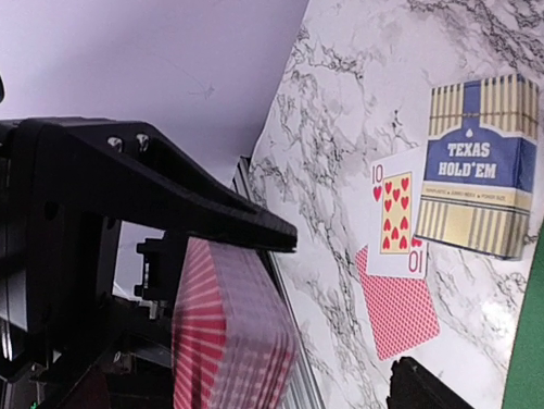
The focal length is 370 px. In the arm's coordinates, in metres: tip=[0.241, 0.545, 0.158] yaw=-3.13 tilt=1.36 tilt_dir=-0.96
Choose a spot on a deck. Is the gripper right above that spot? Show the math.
Deck: pixel (233, 369)
Where the gripper would land: (250, 387)
Gap right in the picture ~ 0.029 m (as if seen from straight overhead; perspective puts the point's pixel left of the landing spot)
Gap up in the picture ~ 0.004 m
Picture right, in the arm's axes = (cos(yaw), sin(yaw)) = (cos(-3.13), sin(-3.13)) = (-1.000, -0.012)
Picture up, in the arm's axes = (-sin(yaw), cos(yaw)) = (0.012, -1.000)
Move = gap right * picture right + gap up * picture up = 0.029 * (-1.000, -0.012) + 0.004 * (0.012, -1.000) = (-0.029, -0.004) m
Goal = tip + move = (0.241, 0.545) + (-0.029, -0.004) = (0.212, 0.541) m
Distance to move = sqrt((-0.029)**2 + (-0.004)**2) = 0.029 m
Lined up (within 0.02 m)? 0.029 >= 0.02, so no
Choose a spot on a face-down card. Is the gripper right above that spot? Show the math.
Face-down card: pixel (400, 307)
Where the gripper would land: (250, 387)
Gap right in the picture ~ -0.087 m (as if seen from straight overhead; perspective puts the point's pixel right of the landing spot)
Gap up in the picture ~ 0.043 m
Picture right, in the arm's axes = (cos(yaw), sin(yaw)) = (cos(-3.13), sin(-3.13)) = (-1.000, -0.012)
Picture up, in the arm's axes = (-sin(yaw), cos(yaw)) = (0.012, -1.000)
Move = gap right * picture right + gap up * picture up = -0.087 * (-1.000, -0.012) + 0.043 * (0.012, -1.000) = (0.088, -0.042) m
Goal = tip + move = (0.241, 0.545) + (0.088, -0.042) = (0.329, 0.503) m
Distance to move = sqrt(0.088**2 + (-0.042)**2) = 0.098 m
Lined up (within 0.02 m)? 0.098 >= 0.02, so no
